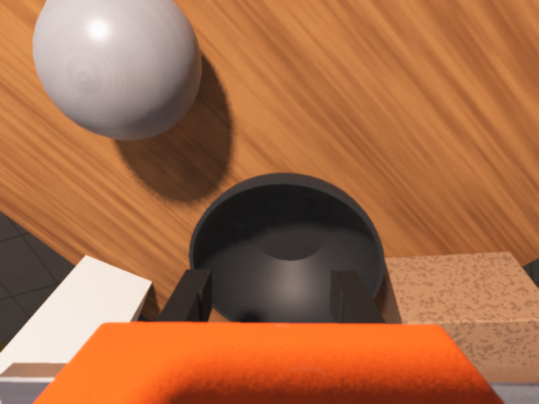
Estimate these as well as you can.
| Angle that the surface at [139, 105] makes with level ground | 37° |
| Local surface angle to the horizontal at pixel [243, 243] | 39° |
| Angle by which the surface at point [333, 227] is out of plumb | 51° |
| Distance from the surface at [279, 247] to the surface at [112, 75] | 0.12 m |
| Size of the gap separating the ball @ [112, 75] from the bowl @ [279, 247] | 0.03 m |
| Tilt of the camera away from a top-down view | 29° |
